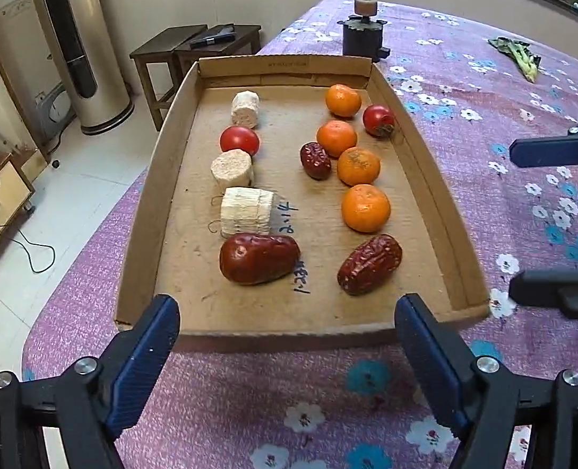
- the large red date at (259, 258) compared to the shallow cardboard tray at (440, 212), nearer: The large red date.
- nearest pick (the red tomato at (239, 141), the wooden knob at (365, 6)): The red tomato.
- point (448, 350) depth (from camera): 80mm.
